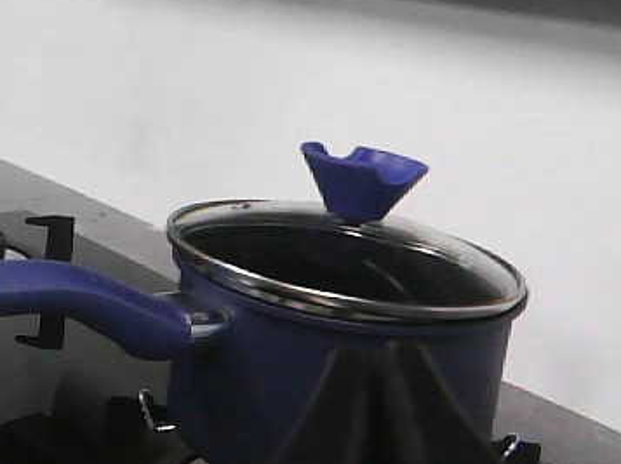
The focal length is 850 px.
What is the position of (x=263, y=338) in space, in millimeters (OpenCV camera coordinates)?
(-18, 42, 344)

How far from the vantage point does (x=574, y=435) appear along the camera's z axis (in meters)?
0.59

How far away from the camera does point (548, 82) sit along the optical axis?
2.025 feet

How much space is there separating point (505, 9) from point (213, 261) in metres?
0.39

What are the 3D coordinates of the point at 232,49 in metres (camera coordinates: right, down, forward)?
(-0.077, -0.181, 0.842)

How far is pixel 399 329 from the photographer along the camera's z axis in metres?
0.33

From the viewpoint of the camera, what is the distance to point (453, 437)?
0.287 feet

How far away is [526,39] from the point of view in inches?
24.63

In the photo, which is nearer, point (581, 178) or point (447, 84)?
point (581, 178)

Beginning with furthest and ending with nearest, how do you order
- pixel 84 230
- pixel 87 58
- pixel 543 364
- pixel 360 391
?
pixel 87 58
pixel 84 230
pixel 543 364
pixel 360 391

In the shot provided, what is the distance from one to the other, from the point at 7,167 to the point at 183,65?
340 millimetres

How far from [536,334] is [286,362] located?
35.8 centimetres

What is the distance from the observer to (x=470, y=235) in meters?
0.68

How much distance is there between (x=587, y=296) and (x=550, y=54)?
0.18 m

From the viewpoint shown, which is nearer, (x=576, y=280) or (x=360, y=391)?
(x=360, y=391)

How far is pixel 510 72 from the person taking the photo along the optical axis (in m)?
0.64

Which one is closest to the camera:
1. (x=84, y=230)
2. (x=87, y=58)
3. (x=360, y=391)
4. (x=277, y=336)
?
(x=360, y=391)

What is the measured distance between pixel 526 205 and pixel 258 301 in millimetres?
357

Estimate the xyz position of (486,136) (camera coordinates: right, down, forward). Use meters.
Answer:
(0.138, -0.075, 0.658)

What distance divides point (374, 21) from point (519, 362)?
0.31 m

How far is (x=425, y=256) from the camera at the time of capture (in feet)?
1.43

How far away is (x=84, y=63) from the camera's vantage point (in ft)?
3.31

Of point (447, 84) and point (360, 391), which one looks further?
point (447, 84)
